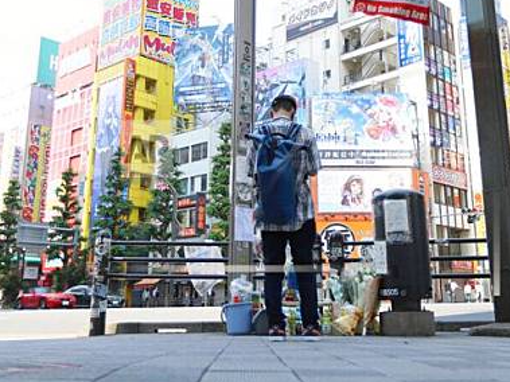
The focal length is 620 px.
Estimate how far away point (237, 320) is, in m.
5.352
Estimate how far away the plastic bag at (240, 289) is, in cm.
558.2
